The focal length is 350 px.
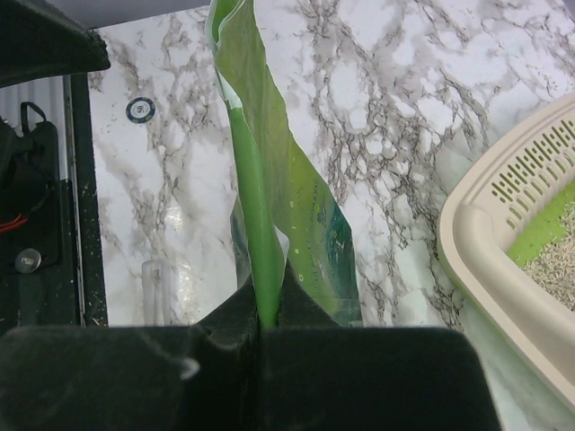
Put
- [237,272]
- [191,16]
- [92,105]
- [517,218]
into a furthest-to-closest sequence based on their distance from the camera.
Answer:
[191,16], [92,105], [237,272], [517,218]

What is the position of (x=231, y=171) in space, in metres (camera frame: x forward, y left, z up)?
(0.450, 0.075, 0.059)

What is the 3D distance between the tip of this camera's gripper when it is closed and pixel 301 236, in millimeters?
47

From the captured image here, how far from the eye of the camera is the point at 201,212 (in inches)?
17.09

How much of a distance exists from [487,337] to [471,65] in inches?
14.23

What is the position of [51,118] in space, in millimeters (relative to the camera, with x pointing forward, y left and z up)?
(479, 327, 137)

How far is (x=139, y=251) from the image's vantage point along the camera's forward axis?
422mm

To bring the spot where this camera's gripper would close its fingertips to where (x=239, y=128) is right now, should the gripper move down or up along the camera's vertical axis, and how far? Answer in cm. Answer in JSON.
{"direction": "up", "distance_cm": 4.3}

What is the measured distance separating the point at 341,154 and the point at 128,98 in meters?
0.304

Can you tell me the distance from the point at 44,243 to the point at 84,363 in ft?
1.568

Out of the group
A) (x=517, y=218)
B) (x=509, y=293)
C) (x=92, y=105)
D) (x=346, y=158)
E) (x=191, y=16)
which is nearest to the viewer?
(x=509, y=293)

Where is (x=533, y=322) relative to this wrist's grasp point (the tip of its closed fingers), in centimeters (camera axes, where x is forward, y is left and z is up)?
(14.1, -20.8, -6.8)

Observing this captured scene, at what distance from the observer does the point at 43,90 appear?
0.492 m

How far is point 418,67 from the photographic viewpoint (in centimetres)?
49.0

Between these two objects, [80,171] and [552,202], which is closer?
[552,202]

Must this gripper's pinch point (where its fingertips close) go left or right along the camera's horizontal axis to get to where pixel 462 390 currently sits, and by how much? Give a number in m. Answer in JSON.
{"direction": "right", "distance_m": 0.021}

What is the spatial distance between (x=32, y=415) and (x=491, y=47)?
61.8 cm

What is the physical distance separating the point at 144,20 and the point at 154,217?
318 mm

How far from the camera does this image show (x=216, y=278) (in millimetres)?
410

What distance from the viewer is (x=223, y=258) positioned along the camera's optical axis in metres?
0.417

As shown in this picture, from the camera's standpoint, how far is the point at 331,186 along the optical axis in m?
0.440

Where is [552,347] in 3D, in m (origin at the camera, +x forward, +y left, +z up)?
(0.287, -0.216, -0.107)

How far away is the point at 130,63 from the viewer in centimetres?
50.4

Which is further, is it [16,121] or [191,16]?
[191,16]

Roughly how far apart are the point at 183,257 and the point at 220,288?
59 mm

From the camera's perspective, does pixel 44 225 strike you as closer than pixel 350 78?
Yes

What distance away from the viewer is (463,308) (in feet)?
1.291
